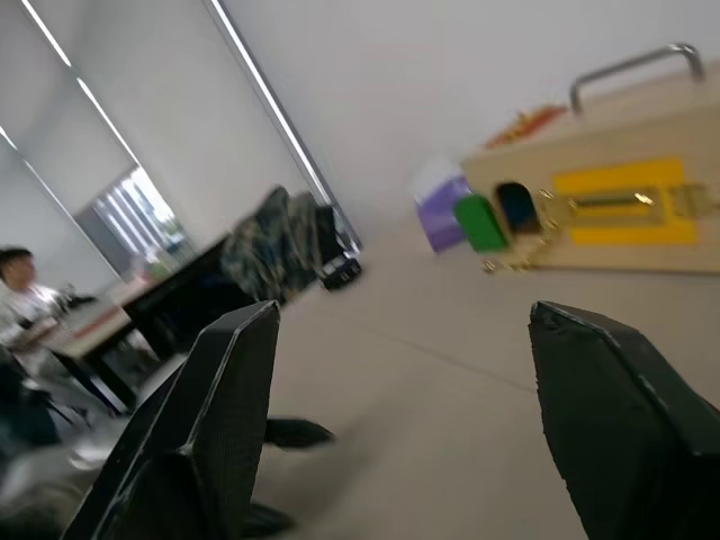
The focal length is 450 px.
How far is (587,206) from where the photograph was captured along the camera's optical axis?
367 mm

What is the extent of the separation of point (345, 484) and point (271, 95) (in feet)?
3.944

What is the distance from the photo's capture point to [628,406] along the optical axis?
6.6cm

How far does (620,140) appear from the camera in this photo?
321 millimetres

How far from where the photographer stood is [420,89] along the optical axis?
88.9cm

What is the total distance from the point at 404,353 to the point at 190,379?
1.287 ft

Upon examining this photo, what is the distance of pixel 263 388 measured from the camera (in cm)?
8.5

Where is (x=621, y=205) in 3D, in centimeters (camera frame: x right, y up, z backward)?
(20.7, 5.1, -34.4)

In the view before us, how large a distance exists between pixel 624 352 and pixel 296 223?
3.376 feet

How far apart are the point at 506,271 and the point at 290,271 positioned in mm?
692

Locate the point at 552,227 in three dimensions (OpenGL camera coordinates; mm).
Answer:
(180, 39, -407)

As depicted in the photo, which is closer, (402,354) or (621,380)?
(621,380)

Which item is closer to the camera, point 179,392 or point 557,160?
point 179,392

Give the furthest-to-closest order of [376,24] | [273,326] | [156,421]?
[376,24] → [273,326] → [156,421]

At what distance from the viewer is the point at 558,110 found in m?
0.415

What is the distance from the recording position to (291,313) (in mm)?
721

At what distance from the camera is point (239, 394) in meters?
0.072
